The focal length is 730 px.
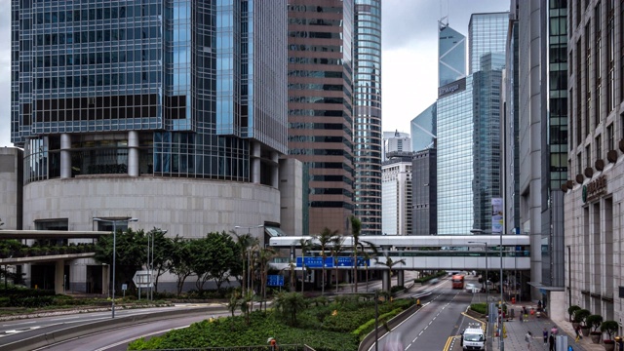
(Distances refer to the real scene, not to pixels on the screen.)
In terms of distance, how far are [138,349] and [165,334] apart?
5506mm

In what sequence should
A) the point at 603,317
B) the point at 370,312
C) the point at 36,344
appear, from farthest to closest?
1. the point at 370,312
2. the point at 603,317
3. the point at 36,344

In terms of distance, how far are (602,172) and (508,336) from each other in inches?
652

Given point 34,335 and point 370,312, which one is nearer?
point 34,335

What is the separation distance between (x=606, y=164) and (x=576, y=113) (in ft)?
52.9

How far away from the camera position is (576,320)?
207 feet

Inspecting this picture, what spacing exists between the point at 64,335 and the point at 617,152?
43.6m

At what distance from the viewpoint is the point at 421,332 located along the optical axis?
67.9 meters

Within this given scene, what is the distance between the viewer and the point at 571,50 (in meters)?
76.3

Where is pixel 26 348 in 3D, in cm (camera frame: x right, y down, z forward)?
(-1920, 1165, 4928)

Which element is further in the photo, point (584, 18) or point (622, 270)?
point (584, 18)

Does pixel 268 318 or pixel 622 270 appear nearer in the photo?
pixel 622 270

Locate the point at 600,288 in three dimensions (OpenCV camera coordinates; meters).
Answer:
(24.63, 9.63, 62.56)

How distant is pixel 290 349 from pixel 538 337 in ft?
88.0

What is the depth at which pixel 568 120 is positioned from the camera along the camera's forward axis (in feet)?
260

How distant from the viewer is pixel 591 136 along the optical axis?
214ft

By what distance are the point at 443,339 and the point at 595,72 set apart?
87.1 feet

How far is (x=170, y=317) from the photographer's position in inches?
2945

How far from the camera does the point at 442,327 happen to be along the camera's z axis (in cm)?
7350

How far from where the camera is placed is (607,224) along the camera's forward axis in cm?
5847

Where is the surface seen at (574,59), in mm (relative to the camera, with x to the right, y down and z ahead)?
(26566, -11681, 74000)

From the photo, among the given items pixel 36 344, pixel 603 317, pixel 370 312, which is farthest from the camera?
pixel 370 312

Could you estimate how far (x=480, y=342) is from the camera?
53688 mm
